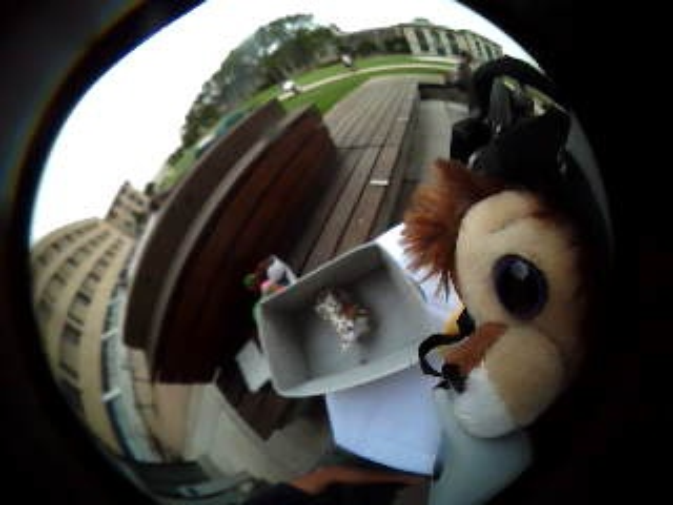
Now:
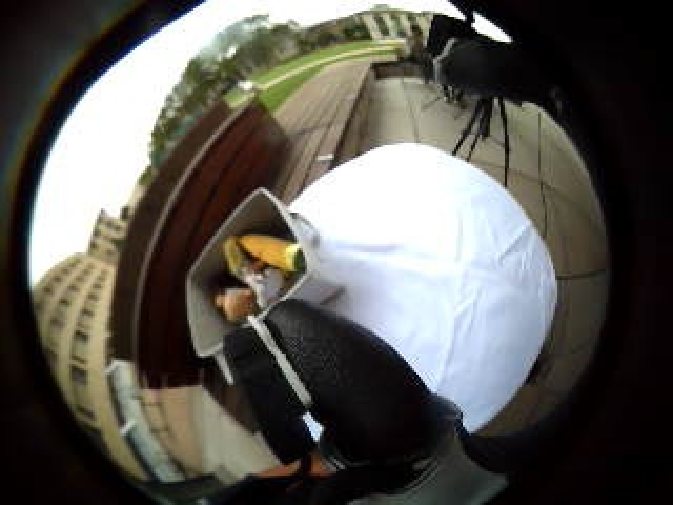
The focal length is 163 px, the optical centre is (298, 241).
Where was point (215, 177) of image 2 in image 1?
[266, 181]
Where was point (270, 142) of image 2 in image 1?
[321, 152]
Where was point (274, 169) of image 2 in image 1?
[324, 182]
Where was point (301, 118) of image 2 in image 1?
[351, 133]
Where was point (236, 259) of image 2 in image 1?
[327, 294]
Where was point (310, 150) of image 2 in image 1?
[362, 169]
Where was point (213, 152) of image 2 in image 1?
[267, 154]
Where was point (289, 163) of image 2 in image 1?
[339, 178]
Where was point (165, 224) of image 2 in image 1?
[209, 221]
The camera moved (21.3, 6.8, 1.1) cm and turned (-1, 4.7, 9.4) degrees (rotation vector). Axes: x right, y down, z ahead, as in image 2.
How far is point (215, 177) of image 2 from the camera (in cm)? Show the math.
Same point in image 1: (266, 181)
Lens distortion: too large to triangulate
Estimated depth: about 101.4 cm
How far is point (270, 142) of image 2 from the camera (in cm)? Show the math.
Same point in image 1: (321, 152)
Lens distortion: too large to triangulate
Estimated depth: about 130.0 cm
